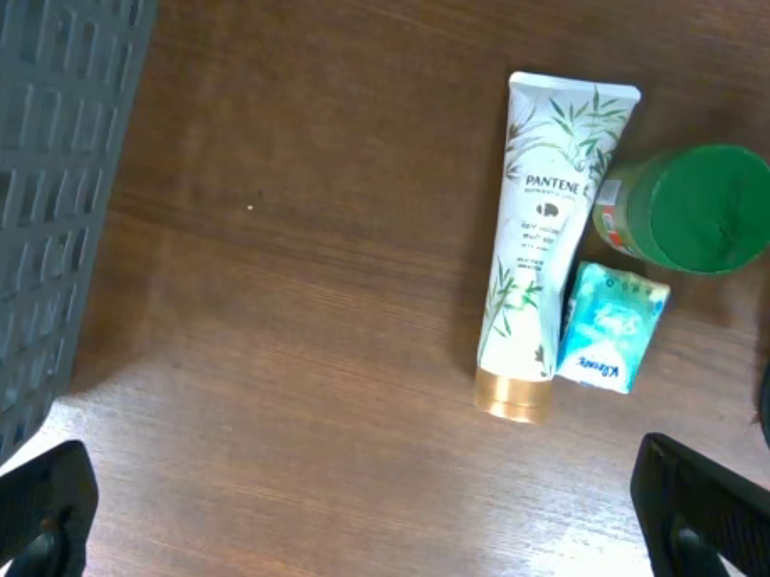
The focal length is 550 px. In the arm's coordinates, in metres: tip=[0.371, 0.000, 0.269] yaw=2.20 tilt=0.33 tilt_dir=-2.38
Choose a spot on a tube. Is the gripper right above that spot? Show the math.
Tube: at (570, 113)
Spot straight below the gripper: (385, 270)
Gap right in the image ≈ 0.109 m
Gap up in the image ≈ 0.101 m
Image right, in the arm's axes = (cos(yaw), sin(yaw)) = (cos(2.20), sin(2.20)) = (-0.589, 0.808)
Image up, in the arm's axes = (-sin(yaw), cos(yaw)) = (-0.808, -0.589)
Move = gap right × image right + gap up × image up = 0.109 × (-0.589, 0.808) + 0.101 × (-0.808, -0.589) = (-0.146, 0.029) m
Target = tip + move = (0.371, 0.000) + (-0.146, 0.029) = (0.225, 0.029) m
Distance to move = √((-0.146)² + 0.029²) = 0.149 m
Lined up (within 0.02 m)? 0.149 ≥ 0.02, so no
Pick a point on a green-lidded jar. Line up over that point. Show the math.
Green-lidded jar: at (686, 214)
Spot straight below the gripper: (385, 270)
Gap right in the image ≈ 0.153 m
Gap up in the image ≈ 0.042 m
Image right, in the arm's axes = (cos(yaw), sin(yaw)) = (cos(2.20), sin(2.20)) = (-0.589, 0.808)
Image up, in the arm's axes = (-sin(yaw), cos(yaw)) = (-0.808, -0.589)
Move = gap right × image right + gap up × image up = 0.153 × (-0.589, 0.808) + 0.042 × (-0.808, -0.589) = (-0.124, 0.099) m
Target = tip + move = (0.371, 0.000) + (-0.124, 0.099) = (0.247, 0.099) m
Distance to move = √((-0.124)² + 0.099²) = 0.159 m
Lined up already (within 0.02 m)? 0.159 ≥ 0.02, so no
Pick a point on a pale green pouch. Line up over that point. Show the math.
Pale green pouch: at (619, 300)
Spot straight below the gripper: (385, 270)
Gap right in the image ≈ 0.145 m
Gap up in the image ≈ -0.012 m
Image right, in the arm's axes = (cos(yaw), sin(yaw)) = (cos(2.20), sin(2.20)) = (-0.589, 0.808)
Image up, in the arm's axes = (-sin(yaw), cos(yaw)) = (-0.808, -0.589)
Move = gap right × image right + gap up × image up = 0.145 × (-0.589, 0.808) + (-0.012) × (-0.808, -0.589) = (-0.076, 0.124) m
Target = tip + move = (0.371, 0.000) + (-0.076, 0.124) = (0.295, 0.124) m
Distance to move = √((-0.076)² + 0.124²) = 0.145 m
Lined up already (within 0.02 m)? 0.145 ≥ 0.02, so no
